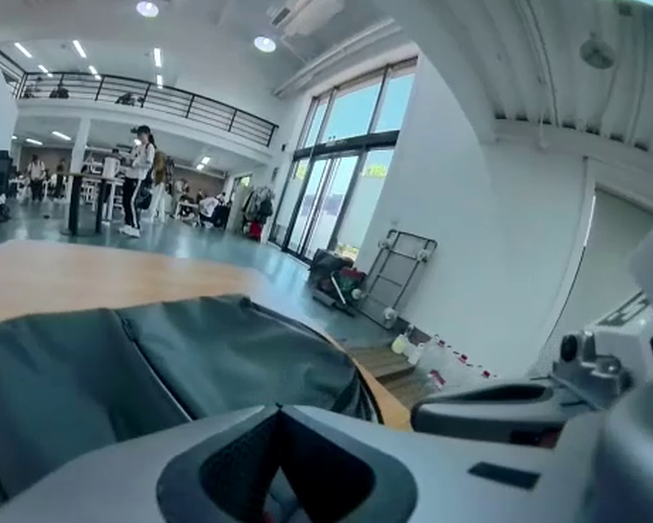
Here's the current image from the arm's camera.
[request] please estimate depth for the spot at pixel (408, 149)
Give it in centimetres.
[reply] Maybe 287.7 cm.
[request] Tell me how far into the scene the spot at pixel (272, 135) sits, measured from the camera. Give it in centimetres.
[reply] Looks like 597.6 cm.
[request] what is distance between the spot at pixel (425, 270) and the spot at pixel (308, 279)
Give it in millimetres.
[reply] Roughly 1706 mm in a straight line.
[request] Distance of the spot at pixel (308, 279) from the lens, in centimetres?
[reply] 334.6 cm from the camera.
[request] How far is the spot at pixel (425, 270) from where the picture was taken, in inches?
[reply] Looks like 93.0 in.
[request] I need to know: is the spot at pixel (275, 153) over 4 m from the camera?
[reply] yes
